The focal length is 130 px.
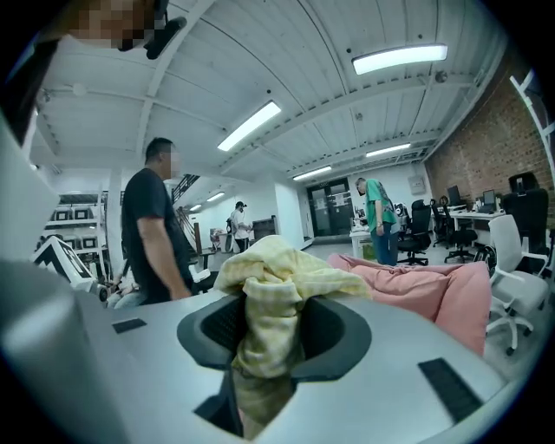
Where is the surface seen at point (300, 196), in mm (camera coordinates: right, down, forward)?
(952, -909, 5078)

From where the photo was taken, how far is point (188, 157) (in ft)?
8.365

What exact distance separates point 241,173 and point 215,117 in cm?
230.9

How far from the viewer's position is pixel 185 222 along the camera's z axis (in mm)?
5327

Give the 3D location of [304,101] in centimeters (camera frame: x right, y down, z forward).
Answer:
(44.4, -185.1, 160.9)

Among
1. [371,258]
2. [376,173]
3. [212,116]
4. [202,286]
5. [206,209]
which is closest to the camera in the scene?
[202,286]

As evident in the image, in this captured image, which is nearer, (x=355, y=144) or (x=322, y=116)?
(x=322, y=116)

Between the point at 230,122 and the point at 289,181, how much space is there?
2988 millimetres

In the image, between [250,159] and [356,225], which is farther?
[250,159]

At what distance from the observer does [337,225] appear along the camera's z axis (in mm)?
4615

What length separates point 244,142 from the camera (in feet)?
8.269

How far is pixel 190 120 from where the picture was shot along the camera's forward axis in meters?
1.567

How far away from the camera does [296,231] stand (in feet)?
14.251

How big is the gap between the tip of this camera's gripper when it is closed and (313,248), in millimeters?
4767

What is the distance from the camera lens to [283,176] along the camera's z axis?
4.299m

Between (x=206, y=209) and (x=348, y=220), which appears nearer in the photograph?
(x=348, y=220)

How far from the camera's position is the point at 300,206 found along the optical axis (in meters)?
5.042

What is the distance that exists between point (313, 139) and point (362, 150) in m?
1.570

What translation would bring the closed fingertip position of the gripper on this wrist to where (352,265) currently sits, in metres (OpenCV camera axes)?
(0.355, 0.159, 0.424)

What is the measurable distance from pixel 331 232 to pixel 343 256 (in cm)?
454.1

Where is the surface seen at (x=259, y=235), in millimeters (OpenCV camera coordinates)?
(-515, 497, 4002)

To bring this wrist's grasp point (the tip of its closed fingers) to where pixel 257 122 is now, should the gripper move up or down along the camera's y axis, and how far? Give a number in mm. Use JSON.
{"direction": "up", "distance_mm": 1359}

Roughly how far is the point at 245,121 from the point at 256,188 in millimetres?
2716

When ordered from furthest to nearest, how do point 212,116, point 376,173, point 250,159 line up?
point 376,173
point 250,159
point 212,116

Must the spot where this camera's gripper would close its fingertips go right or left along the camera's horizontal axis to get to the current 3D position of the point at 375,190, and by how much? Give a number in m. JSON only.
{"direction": "right", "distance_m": 1.168}

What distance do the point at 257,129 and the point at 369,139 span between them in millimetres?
2802

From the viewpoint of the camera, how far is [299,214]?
15.581ft
